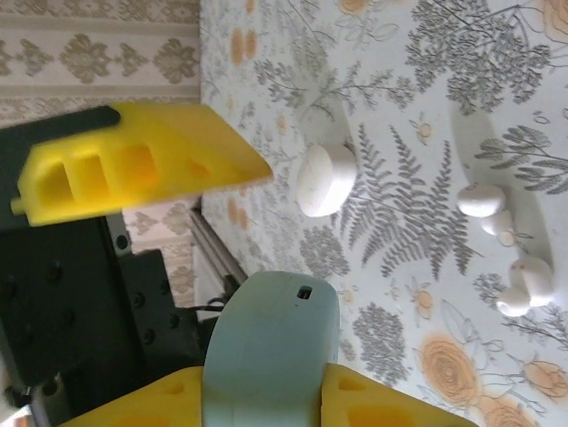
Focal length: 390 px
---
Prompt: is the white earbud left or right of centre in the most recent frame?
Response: Right.

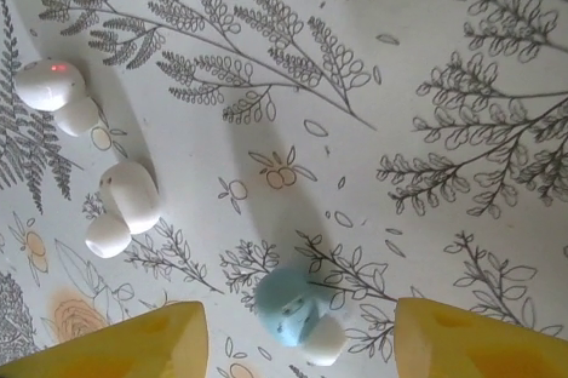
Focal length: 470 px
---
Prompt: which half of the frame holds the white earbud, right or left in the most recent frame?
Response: Left.

